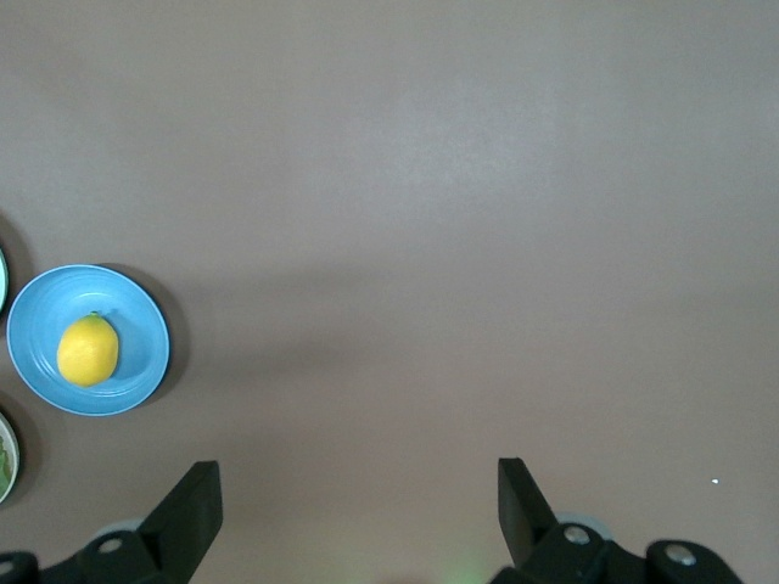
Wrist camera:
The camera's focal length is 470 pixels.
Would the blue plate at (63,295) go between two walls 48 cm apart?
yep
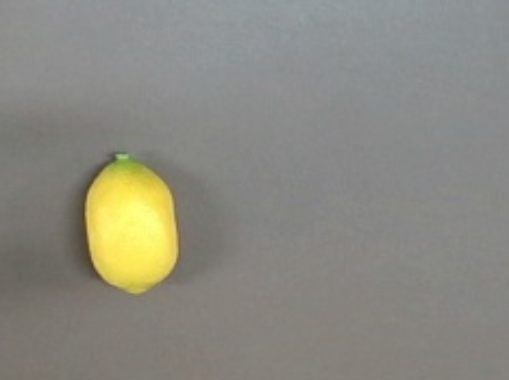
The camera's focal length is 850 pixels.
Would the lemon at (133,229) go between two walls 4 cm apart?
nope
